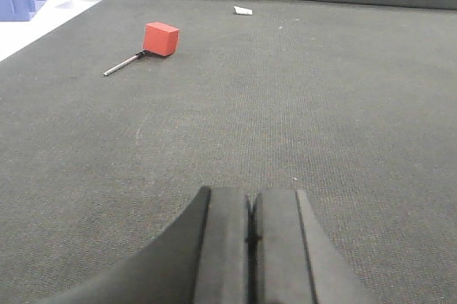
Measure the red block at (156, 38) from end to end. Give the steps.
Real span ≈ 4.3 cm
Endpoints: (145, 35), (176, 43)
Apparent span = √((176 - 145)² + (43 - 35)²) = 32 px
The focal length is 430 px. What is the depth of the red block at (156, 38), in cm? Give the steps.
Depth = focal length · real span / apparent span = 430 · 4.3 / 32 = 57.8 cm
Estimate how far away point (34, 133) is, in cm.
39.4
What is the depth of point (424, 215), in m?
0.319
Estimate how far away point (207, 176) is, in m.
0.347
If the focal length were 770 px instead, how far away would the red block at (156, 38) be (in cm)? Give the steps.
Depth = focal length · real span / apparent span = 770 · 4.3 / 32 = 103.5 cm
